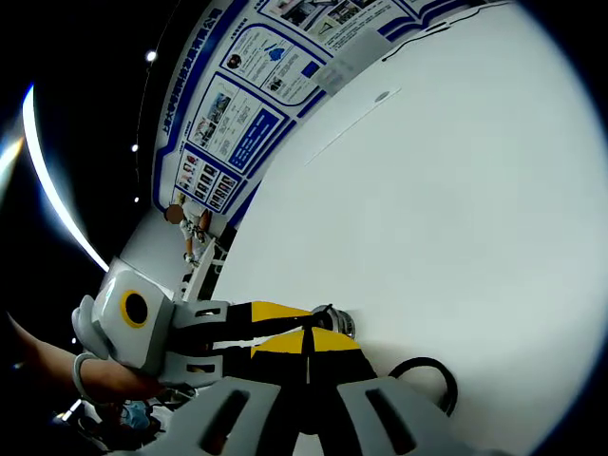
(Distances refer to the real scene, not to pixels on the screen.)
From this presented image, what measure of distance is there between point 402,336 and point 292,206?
12.87 inches

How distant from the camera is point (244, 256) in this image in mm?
499

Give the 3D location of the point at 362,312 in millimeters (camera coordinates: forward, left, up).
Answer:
(140, -41, -58)

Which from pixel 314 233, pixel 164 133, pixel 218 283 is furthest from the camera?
pixel 164 133

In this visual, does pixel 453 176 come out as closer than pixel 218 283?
Yes

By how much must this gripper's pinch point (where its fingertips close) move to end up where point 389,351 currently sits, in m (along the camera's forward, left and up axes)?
(-0.022, -0.047, -0.011)

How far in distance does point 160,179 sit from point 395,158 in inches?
161.52

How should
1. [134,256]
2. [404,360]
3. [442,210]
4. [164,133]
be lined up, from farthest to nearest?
1. [134,256]
2. [164,133]
3. [442,210]
4. [404,360]

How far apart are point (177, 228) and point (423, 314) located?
4.830 metres

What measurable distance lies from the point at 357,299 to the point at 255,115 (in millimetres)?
2394

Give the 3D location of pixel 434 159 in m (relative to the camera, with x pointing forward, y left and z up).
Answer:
(0.150, -0.117, 0.070)

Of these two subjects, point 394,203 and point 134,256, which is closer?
point 394,203

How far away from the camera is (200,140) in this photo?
7.462 feet

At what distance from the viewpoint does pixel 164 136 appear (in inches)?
87.66

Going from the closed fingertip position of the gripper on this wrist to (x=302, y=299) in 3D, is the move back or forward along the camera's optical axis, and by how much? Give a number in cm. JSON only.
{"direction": "forward", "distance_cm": 8.4}

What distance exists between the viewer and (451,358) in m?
0.070

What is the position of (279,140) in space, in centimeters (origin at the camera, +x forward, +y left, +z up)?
(222.1, 33.6, 114.4)

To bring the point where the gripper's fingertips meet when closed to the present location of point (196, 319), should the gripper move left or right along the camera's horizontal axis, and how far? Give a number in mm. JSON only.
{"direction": "left", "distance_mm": 98}

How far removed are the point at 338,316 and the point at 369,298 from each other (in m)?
0.027

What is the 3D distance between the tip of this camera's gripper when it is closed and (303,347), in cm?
4.2

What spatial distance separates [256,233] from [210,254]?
1.665 meters

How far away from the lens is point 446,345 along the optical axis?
0.255 ft

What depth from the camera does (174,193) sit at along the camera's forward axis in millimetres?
3210

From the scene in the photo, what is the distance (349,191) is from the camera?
247 millimetres

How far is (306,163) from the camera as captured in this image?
47.9cm

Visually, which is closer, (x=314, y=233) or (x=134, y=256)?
(x=314, y=233)

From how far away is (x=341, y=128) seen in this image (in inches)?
16.19
